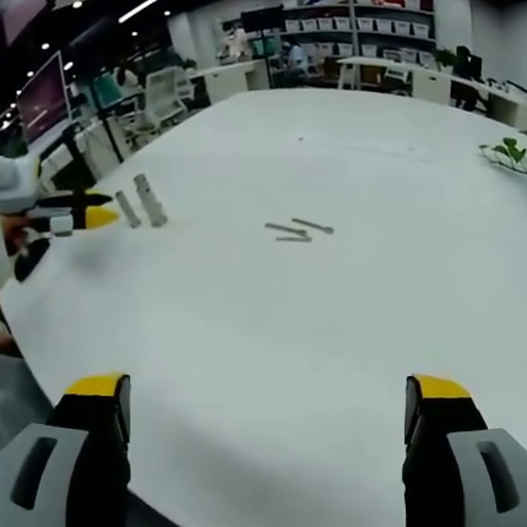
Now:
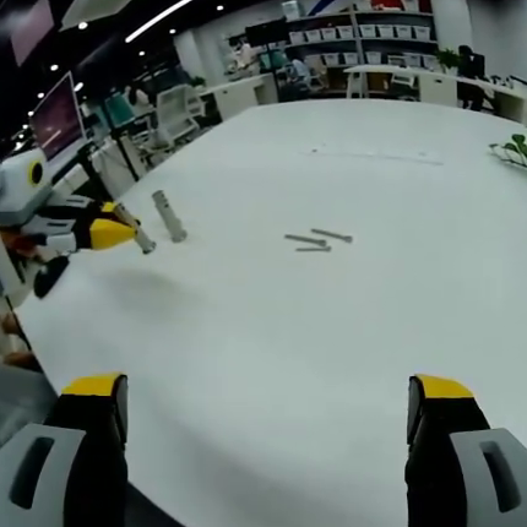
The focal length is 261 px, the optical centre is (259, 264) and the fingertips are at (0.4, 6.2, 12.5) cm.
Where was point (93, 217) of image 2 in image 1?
[86, 204]
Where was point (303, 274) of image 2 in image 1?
[286, 264]
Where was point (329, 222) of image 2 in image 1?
[312, 213]
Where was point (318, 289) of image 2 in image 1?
[298, 280]
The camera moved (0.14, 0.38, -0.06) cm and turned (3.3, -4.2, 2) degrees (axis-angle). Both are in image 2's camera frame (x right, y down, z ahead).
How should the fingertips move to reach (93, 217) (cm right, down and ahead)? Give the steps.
In image 1: (86, 204)
Lens distortion: too large to triangulate
Estimated depth: about 24.0 cm
Right of the camera: about -18.1 cm
Down from the camera: about -5.2 cm
From the fingertips = (right, down, depth) - fingertips = (-18.1, -5.2, 24.0) - (0.4, 6.2, 12.5) = (-18.5, -11.4, 11.5) cm
Between the fingers? no
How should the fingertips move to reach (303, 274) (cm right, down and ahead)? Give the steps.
In image 1: (286, 264)
Lens distortion: small
Without the rotation = (286, 264) rotated by (-3.3, 4.2, -2) degrees = (306, 278)
Shift in y = 278 - 274 = 4 px, too small to triangulate
Estimated depth: about 26.6 cm
Right of the camera = (x - centre x) * depth / focal length = (303 - 259) * 26.6 / 261 = 4.5 cm
Down from the camera = (y - centre y) * depth / focal length = (274 - 264) * 26.6 / 261 = 1.0 cm
From the fingertips = (right, down, depth) - fingertips = (4.5, 1.0, 26.6) - (0.4, 6.2, 12.5) = (4.1, -5.2, 14.1) cm
Between the fingers? no
